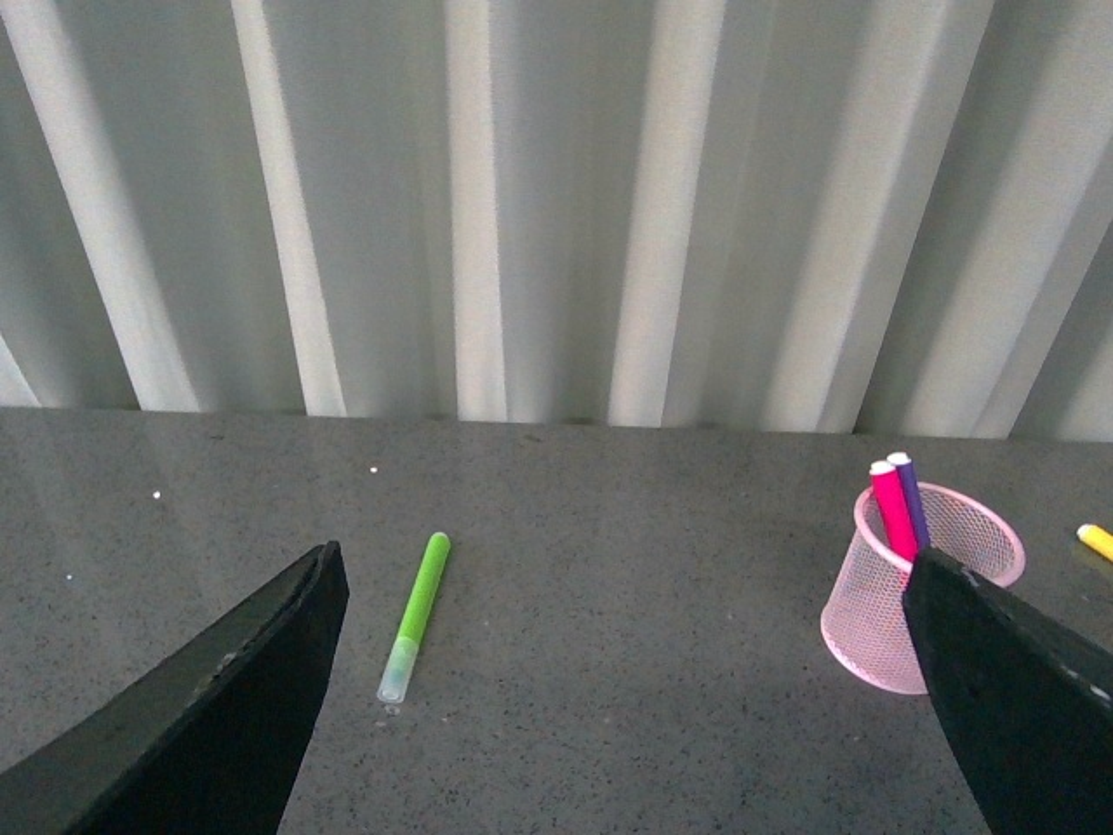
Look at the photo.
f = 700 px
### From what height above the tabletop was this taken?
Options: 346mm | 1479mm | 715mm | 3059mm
346mm

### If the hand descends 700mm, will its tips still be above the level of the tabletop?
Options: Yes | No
No

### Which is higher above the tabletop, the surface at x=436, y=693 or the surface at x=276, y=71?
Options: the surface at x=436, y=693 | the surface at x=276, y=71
the surface at x=276, y=71

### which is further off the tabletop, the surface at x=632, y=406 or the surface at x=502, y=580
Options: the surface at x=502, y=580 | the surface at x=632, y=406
the surface at x=632, y=406

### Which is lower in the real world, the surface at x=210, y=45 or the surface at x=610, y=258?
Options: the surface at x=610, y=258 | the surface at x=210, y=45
the surface at x=610, y=258

